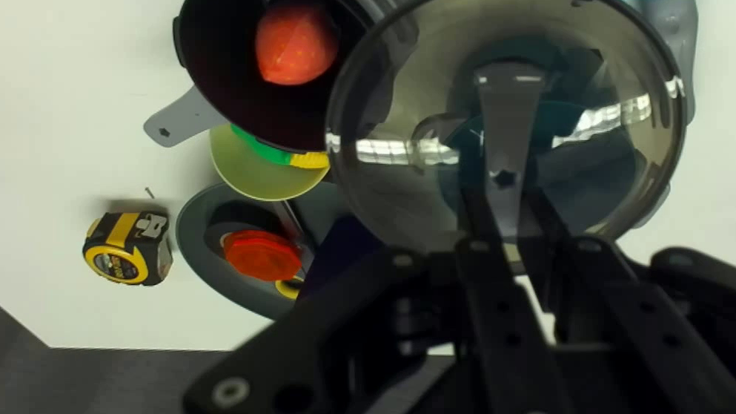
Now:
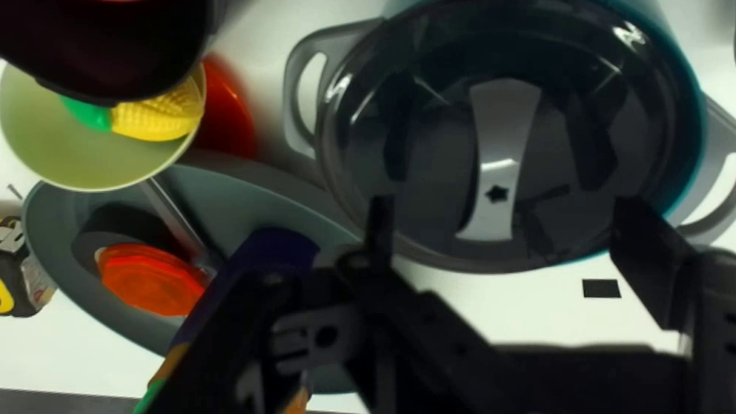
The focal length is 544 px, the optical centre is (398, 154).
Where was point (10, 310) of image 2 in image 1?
[142, 280]
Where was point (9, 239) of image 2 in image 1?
[150, 228]
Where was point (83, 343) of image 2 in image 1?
[176, 307]
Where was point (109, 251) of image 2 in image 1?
[235, 235]
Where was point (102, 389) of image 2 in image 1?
[183, 345]
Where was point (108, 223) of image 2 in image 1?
[234, 216]
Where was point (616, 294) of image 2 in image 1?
hidden
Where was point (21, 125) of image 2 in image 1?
[223, 159]
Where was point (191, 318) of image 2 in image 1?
[312, 279]
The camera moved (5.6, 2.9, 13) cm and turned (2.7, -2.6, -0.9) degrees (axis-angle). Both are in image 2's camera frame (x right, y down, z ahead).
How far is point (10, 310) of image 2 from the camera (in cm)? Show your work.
Same point in image 1: (142, 280)
Lens distortion: small
Corrected for the turn = (142, 280) rotated by (-2.7, 2.6, 0.9) degrees = (167, 301)
Parallax in x = 167 - 10 = 157 px
Pixels from centre = 167 - 398 = -231 px
Depth = (focal length * move right - pixels from centre * move ahead) / parallax = (544 * 5.6 - (-231) * 13) / 157 = (3046.4 - (-3003)) / 157 = 6049.4 / 157 = 38.5 cm
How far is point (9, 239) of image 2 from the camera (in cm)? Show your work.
Same point in image 1: (150, 228)
Lens distortion: small
Corrected for the turn = (150, 228) rotated by (-2.7, 2.6, 0.9) degrees = (176, 249)
Parallax in x = 176 - 9 = 167 px
Pixels from centre = 176 - 398 = -222 px
Depth = (focal length * move right - pixels from centre * move ahead) / parallax = (544 * 5.6 - (-222) * 13) / 167 = (3046.4 - (-2886)) / 167 = 5932.4 / 167 = 35.5 cm
